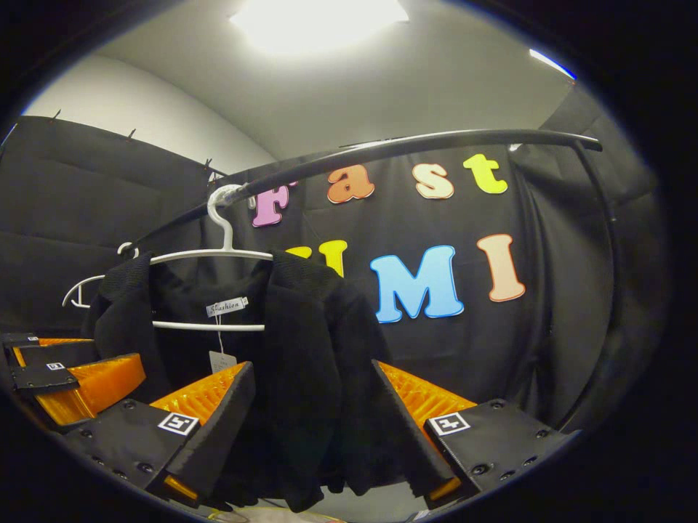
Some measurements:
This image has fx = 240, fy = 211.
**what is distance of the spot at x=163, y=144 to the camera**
1.270 metres

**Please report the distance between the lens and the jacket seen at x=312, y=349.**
0.241 metres

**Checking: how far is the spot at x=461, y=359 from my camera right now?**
0.755 metres

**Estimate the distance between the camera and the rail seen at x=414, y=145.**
0.179 metres

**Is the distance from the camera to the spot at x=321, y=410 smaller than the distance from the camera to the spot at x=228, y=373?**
no

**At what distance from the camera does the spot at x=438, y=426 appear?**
0.065 metres

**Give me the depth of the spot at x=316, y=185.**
1.124 metres

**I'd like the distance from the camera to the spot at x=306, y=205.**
1.105 metres

